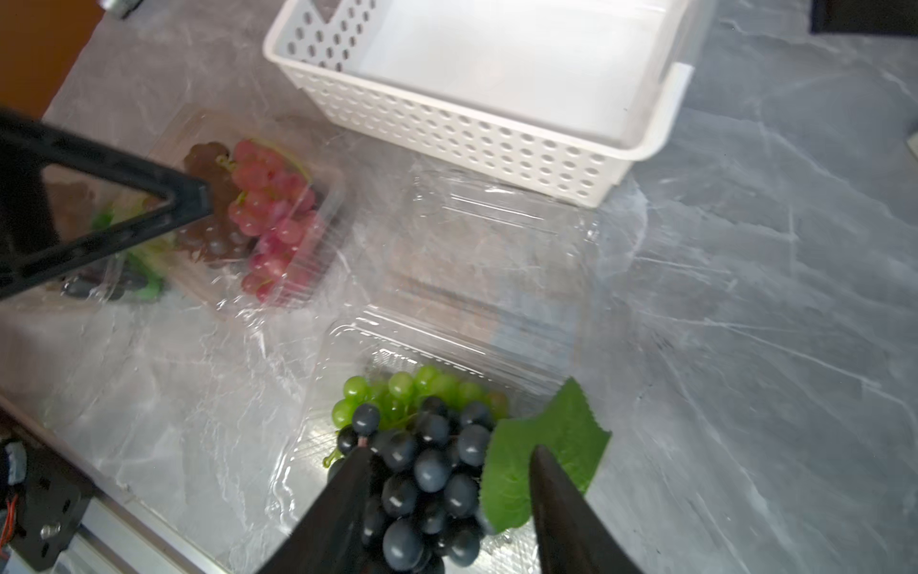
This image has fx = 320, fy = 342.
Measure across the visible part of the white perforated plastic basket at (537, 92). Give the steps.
True span ≈ 28.2 cm
Edge pixels: (316, 103), (680, 103)
Apparent span = 680 - 316 = 364 px
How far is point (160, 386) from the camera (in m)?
0.306
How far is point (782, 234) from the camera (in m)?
0.233
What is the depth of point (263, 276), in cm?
25.3
